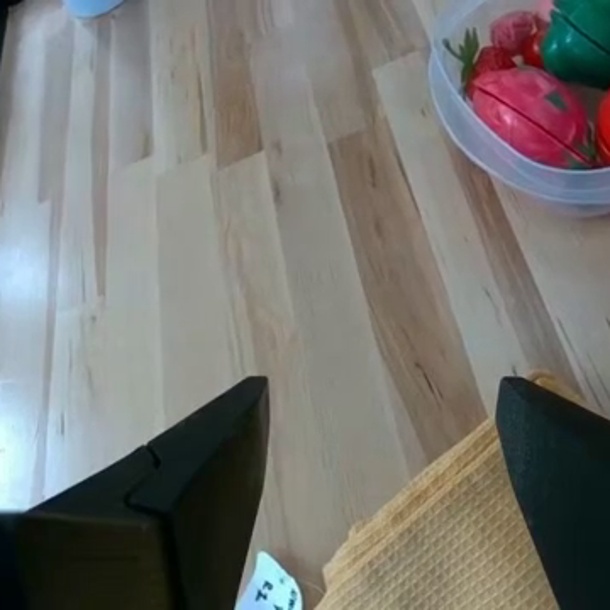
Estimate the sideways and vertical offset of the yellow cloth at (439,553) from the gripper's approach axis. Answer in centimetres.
right: 2.7, then down: 10.7
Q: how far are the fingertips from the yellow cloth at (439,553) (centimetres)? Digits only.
13.2
